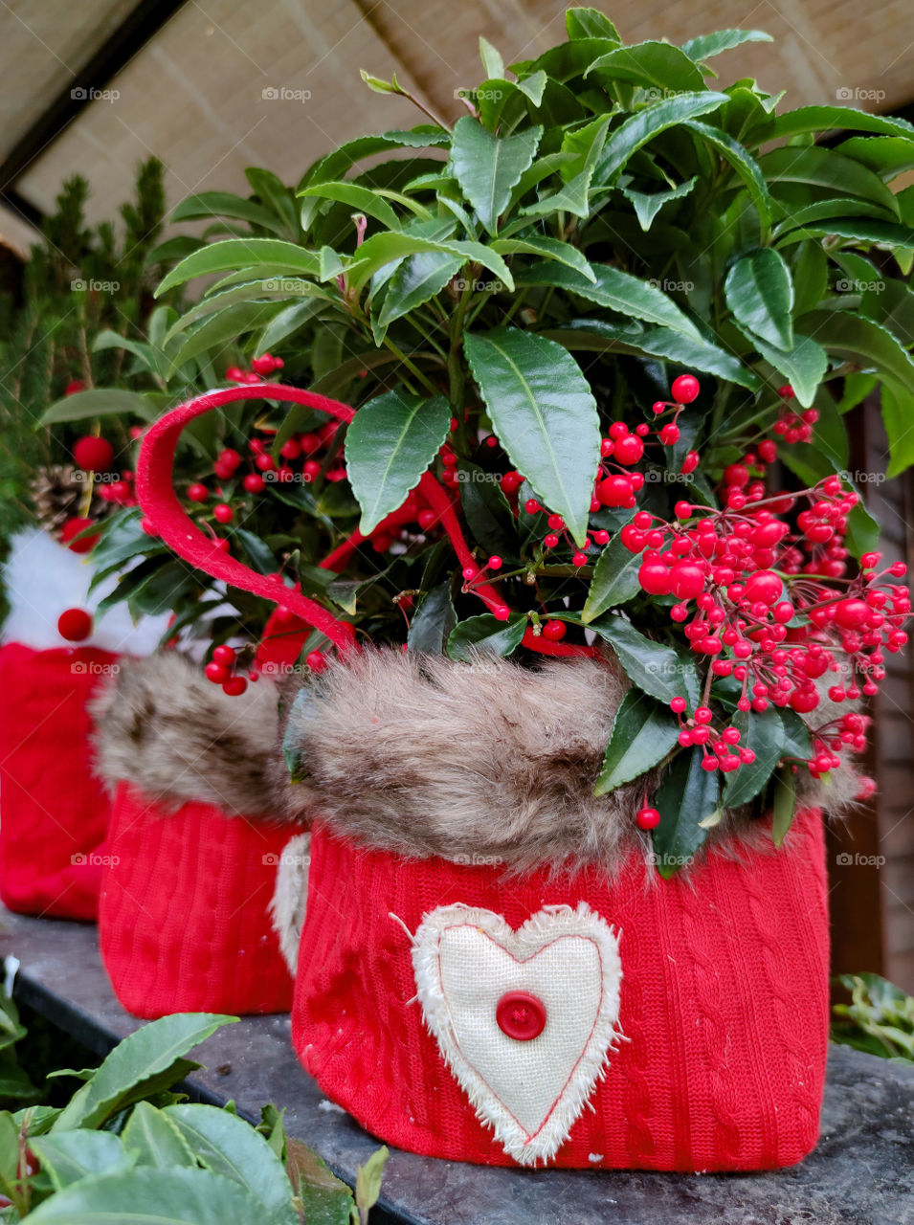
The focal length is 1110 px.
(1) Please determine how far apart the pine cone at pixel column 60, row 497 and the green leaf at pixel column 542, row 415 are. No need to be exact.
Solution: 397 mm
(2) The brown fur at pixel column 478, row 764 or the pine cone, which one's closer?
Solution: the brown fur
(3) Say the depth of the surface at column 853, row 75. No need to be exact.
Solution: 548 mm
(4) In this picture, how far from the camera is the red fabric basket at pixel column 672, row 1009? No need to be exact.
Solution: 364 mm
